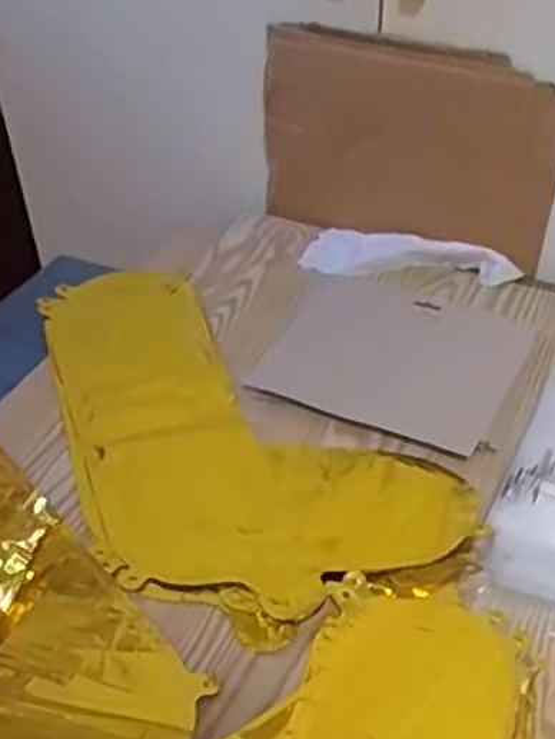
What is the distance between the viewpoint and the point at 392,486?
0.601 meters

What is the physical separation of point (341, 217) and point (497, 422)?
351 mm

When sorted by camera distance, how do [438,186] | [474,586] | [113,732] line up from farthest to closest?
[438,186]
[474,586]
[113,732]

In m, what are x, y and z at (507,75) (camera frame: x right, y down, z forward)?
(0.195, -0.242, 0.768)

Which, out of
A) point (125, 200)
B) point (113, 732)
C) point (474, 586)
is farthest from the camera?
point (125, 200)

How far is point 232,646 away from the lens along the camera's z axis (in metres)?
0.495

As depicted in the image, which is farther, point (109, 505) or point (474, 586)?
point (109, 505)

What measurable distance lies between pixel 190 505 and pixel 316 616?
12.7 cm

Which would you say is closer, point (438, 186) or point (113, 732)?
point (113, 732)

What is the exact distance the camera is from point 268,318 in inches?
30.71

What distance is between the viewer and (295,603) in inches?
20.22

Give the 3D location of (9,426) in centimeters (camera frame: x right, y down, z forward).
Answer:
(-20.9, 4.7, 67.2)

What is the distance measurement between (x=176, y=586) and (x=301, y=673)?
0.344 feet

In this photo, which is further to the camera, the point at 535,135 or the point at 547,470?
the point at 535,135

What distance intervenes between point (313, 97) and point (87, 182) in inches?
17.50

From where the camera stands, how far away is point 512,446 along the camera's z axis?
63.0 centimetres

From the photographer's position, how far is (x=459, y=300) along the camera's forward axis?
80.3cm

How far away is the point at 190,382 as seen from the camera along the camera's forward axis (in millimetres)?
712

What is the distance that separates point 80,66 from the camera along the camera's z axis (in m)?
1.130

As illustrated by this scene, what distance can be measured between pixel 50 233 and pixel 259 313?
495mm

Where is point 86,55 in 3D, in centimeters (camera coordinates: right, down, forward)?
(-23.1, -37.3, 113.2)

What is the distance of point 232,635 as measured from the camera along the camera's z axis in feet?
1.645

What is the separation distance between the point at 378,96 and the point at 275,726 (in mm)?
613
